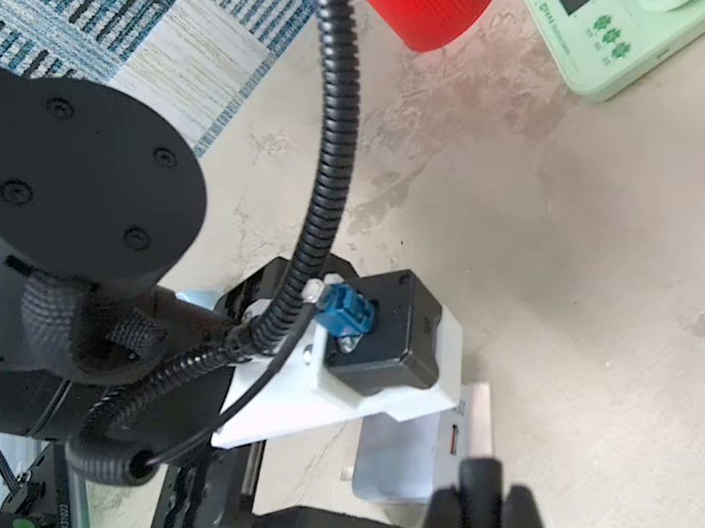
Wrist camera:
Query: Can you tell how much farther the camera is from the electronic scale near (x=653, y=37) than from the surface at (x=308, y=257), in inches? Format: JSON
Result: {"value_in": 4.6}
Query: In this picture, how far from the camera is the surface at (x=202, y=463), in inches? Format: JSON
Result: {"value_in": 10.3}
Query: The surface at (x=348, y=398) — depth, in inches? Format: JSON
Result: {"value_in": 8.5}
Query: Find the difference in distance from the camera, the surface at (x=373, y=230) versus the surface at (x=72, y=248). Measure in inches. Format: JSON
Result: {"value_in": 10.2}
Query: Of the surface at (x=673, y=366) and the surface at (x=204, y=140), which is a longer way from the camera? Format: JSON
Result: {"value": "surface at (x=204, y=140)"}
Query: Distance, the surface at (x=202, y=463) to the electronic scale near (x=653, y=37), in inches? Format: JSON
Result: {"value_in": 11.4}
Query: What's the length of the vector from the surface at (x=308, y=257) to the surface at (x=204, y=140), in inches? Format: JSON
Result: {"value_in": 25.2}
